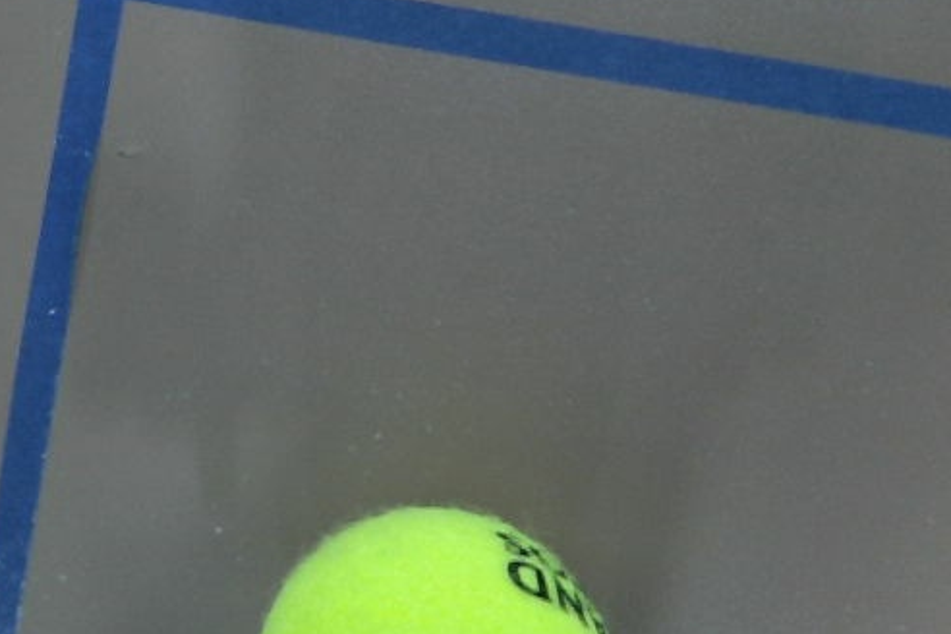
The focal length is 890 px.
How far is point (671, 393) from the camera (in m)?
0.191
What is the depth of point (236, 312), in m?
0.196
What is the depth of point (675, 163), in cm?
18.8
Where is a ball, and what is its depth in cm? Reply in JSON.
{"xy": [420, 596], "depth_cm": 14.6}
